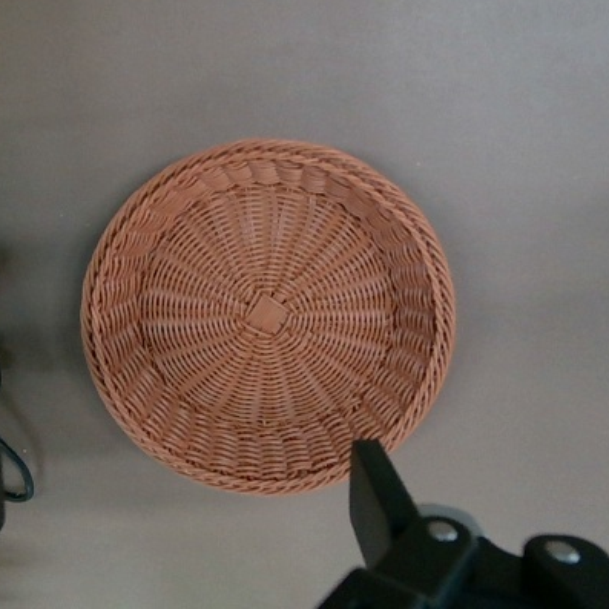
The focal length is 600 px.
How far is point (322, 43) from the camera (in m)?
0.477
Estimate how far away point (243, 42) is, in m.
0.477
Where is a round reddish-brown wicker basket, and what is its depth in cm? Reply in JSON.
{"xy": [270, 318], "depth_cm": 51.3}
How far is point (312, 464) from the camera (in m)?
0.508
